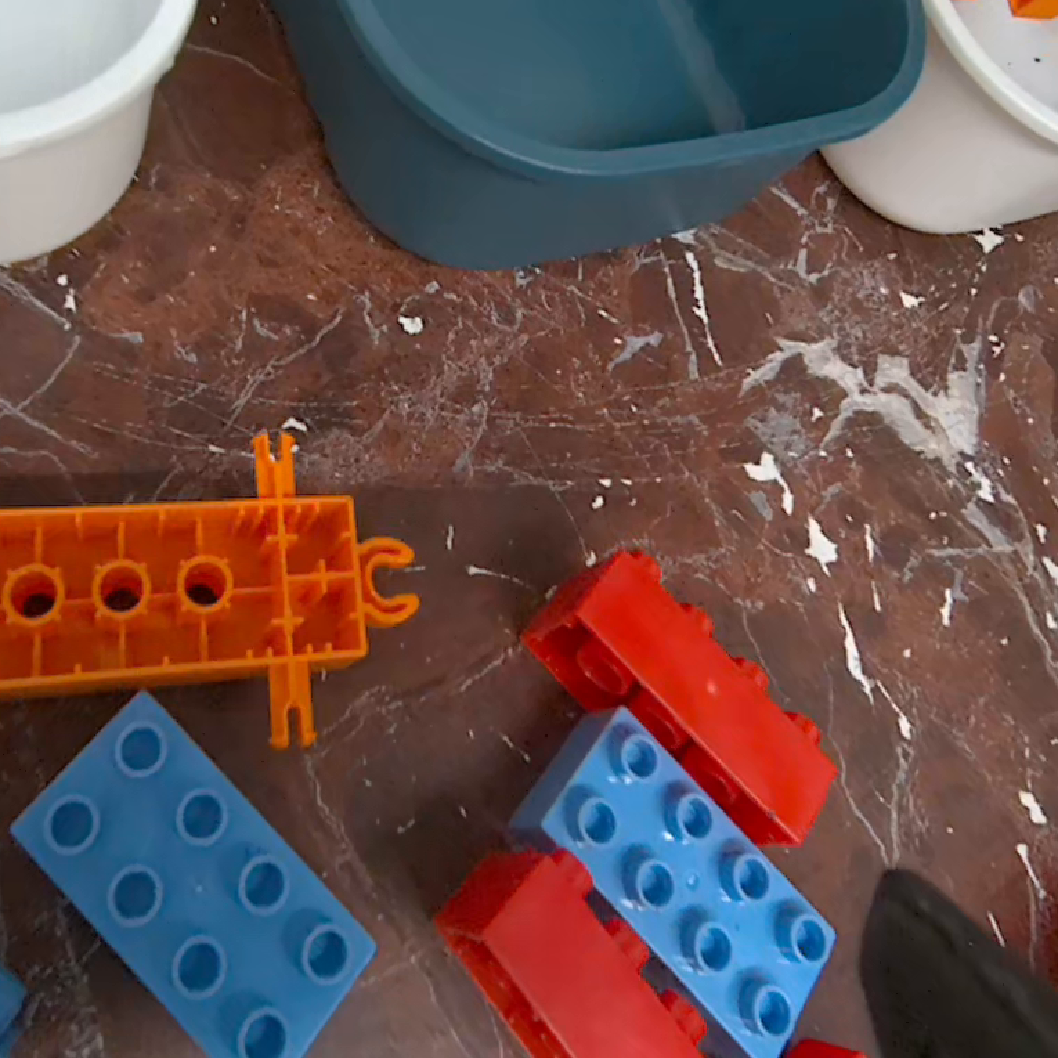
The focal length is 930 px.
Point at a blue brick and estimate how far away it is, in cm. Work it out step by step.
Pixel: (194, 899)
Edge pixels: (75, 760), (320, 1031)
Span in pixels = √((320 − 75)² + (1031 − 760)²) = 365 px
Real span ≈ 6.3 cm
Distance from the camera = focal length × real span ÷ span in pixels = 930 × 6.3 ÷ 365 = 16.1 cm
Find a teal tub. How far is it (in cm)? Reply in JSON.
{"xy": [537, 209], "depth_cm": 21.6}
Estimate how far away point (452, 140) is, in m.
0.19
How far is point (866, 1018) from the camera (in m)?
0.21
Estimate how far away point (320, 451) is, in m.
0.23
